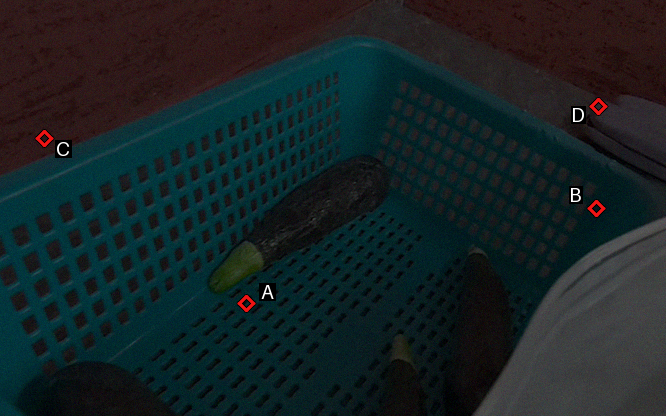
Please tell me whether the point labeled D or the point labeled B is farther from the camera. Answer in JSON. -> {"estimate": "point labeled D"}
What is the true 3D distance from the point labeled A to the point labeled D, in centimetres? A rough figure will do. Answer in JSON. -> {"estimate_cm": 46}
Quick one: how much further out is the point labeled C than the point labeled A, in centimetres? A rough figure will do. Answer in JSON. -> {"estimate_cm": 8}
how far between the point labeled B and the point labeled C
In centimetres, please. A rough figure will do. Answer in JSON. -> {"estimate_cm": 40}
